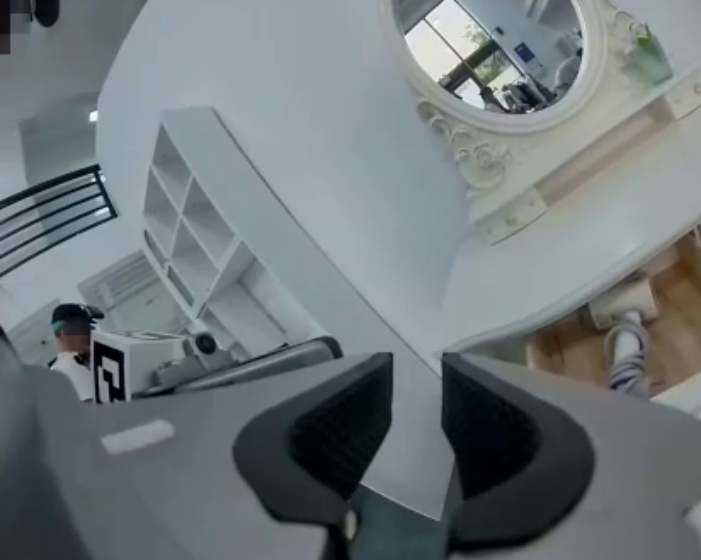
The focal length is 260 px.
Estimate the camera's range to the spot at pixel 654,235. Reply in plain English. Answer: The camera is 18.2 centimeters from the spot at pixel 654,235.
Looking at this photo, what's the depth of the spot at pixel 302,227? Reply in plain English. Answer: Estimated at 107.1 centimeters.
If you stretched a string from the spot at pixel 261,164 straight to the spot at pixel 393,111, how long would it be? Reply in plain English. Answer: It's about 62.5 centimeters.
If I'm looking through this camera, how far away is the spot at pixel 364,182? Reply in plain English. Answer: About 80.5 centimeters from the camera.
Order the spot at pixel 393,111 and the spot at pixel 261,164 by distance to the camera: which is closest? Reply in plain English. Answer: The spot at pixel 393,111, it seems.
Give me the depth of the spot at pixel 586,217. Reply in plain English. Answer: Looks like 32.8 centimeters.
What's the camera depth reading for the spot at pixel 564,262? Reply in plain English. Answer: 31.3 centimeters or so.
